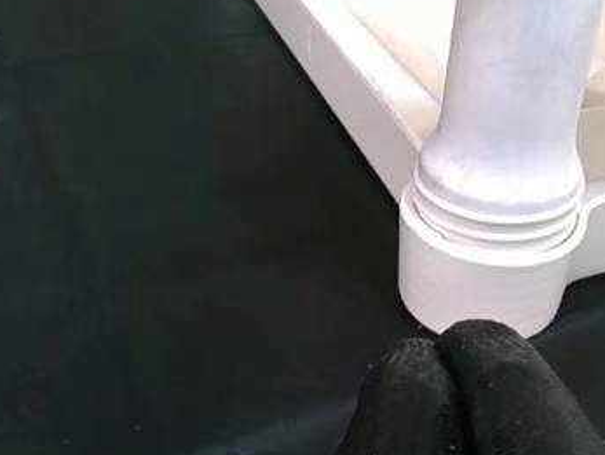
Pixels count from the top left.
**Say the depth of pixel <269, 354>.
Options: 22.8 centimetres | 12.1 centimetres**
22.8 centimetres

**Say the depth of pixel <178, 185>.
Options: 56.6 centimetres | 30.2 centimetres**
30.2 centimetres

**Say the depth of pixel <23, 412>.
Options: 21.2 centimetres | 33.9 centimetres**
21.2 centimetres

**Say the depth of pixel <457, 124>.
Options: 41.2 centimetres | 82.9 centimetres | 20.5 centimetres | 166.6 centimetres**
20.5 centimetres

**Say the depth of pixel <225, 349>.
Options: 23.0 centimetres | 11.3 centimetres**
23.0 centimetres

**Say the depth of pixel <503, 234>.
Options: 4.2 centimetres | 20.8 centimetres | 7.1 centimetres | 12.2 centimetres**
20.8 centimetres

